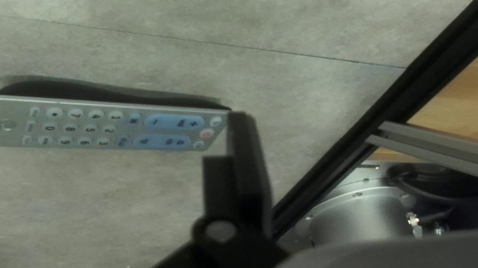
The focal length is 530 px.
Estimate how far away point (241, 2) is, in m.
0.29
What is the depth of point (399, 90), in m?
0.38
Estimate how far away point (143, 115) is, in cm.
32.7
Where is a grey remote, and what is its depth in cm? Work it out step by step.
Position in the image: (96, 119)
Edge pixels: (106, 149), (108, 89)
Size in the image = √((108 - 106)² + (149 - 89)²) = 60 px
True size ≈ 3.9 cm
Depth = focal length · true size / size in the image = 530 · 3.9 / 60 = 34.5 cm
